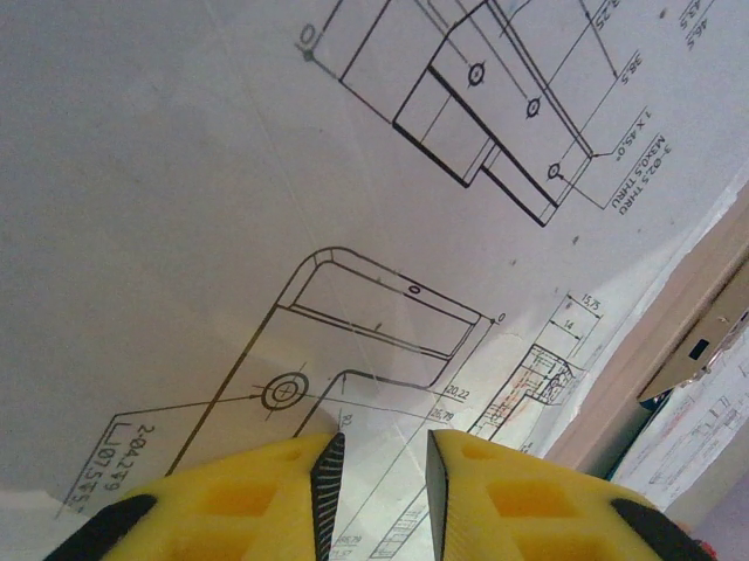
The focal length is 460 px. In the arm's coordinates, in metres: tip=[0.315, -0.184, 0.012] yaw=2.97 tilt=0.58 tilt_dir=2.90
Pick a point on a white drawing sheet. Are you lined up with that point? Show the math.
White drawing sheet: pixel (383, 221)
Going straight down, the gripper lands at: (375, 418)
Offset right in the picture ≈ 0.001 m
Offset up in the picture ≈ 0.045 m
Picture right, in the arm's axes = (cos(yaw), sin(yaw)) = (cos(2.97), sin(2.97)) = (-0.985, 0.171)
Picture up, in the arm's axes = (-sin(yaw), cos(yaw)) = (-0.171, -0.985)
Move = offset right * picture right + offset up * picture up = 0.001 * (-0.985, 0.171) + 0.045 * (-0.171, -0.985) = (-0.009, -0.044) m
New position = tip + move = (0.315, -0.184) + (-0.009, -0.044) = (0.306, -0.228) m
Length of the move = sqrt((-0.009)^2 + (-0.044)^2) = 0.045 m
Lined up (within 0.02 m)? 0.045 >= 0.02, so no
